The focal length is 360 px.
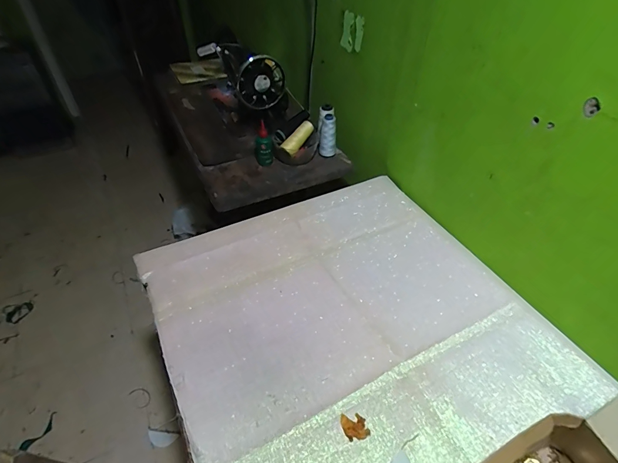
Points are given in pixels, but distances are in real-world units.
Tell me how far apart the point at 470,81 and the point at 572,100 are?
0.170 metres

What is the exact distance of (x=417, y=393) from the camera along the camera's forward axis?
21.00 inches

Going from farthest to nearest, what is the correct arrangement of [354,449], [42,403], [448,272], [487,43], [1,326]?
[1,326]
[42,403]
[448,272]
[487,43]
[354,449]

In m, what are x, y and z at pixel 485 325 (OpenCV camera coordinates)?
(0.301, 0.160, 0.612)

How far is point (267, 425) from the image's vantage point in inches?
19.92

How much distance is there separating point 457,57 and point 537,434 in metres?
0.561

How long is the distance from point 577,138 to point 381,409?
1.519 feet

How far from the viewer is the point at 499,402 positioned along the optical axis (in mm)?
524

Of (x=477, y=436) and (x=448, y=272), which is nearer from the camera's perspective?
(x=477, y=436)

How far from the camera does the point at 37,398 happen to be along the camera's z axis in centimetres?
120.2

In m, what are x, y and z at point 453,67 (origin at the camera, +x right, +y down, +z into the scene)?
(0.252, -0.285, 0.625)

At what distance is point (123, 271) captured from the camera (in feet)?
5.151

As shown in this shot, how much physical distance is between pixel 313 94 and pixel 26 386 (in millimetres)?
1367

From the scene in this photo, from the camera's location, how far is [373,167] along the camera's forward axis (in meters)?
0.907

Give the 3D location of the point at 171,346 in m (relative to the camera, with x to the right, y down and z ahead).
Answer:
(-0.223, 0.188, 0.585)

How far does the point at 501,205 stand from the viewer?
2.099 feet

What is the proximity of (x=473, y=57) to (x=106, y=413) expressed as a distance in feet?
4.663

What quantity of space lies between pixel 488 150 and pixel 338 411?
1.613ft

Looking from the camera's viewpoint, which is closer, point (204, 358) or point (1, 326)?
point (204, 358)

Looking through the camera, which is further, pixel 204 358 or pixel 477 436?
pixel 204 358

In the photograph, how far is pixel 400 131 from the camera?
0.803 meters

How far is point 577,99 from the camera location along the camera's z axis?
47.1cm

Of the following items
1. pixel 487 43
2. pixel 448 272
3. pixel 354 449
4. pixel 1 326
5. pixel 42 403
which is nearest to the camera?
pixel 354 449
